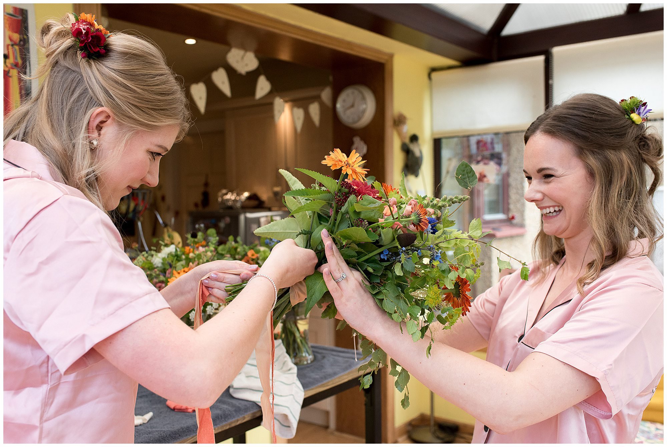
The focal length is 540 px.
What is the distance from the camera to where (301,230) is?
128 centimetres

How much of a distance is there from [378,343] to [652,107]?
3000mm

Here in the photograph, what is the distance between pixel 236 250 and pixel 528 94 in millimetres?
2536

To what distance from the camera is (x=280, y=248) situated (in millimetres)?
1150

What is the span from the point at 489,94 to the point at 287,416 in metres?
2.91

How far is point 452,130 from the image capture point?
419 centimetres

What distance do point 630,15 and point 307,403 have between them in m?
3.11

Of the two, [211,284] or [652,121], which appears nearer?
[211,284]

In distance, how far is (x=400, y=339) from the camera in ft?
3.90

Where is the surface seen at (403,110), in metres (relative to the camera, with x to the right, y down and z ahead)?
(0.52, -0.84, 4.03)

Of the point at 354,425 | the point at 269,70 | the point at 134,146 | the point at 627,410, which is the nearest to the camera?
the point at 134,146

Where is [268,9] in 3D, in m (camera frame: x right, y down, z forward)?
(-0.34, -1.13, 2.88)

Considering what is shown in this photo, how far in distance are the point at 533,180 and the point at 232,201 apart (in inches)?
155

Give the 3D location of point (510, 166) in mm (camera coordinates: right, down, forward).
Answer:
(1306, -420, 4023)

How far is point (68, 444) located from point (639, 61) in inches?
145

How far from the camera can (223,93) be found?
5.59 m

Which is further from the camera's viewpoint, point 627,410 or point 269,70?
point 269,70

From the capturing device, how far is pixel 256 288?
1.01 meters

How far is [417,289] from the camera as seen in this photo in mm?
1179

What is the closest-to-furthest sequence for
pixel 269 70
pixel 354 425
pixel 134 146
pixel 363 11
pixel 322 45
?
pixel 134 146
pixel 363 11
pixel 322 45
pixel 354 425
pixel 269 70

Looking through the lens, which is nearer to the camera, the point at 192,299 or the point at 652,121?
the point at 192,299

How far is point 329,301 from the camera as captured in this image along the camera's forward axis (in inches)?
51.1

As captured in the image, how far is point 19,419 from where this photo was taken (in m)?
0.89
